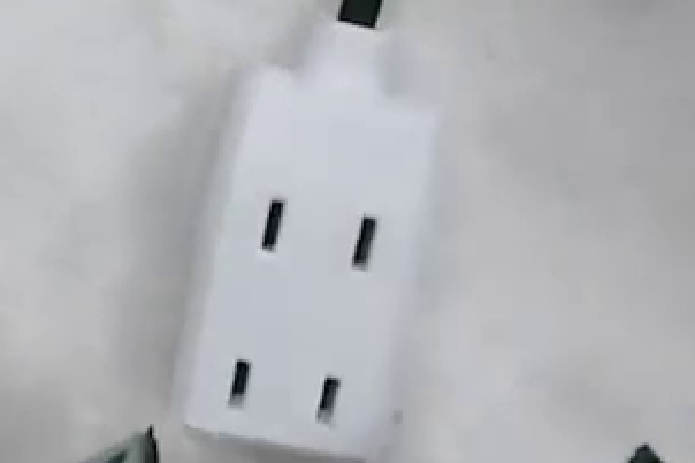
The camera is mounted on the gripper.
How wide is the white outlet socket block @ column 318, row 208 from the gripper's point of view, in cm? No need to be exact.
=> around 3 centimeters
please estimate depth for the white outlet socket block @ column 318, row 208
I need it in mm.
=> around 148 millimeters
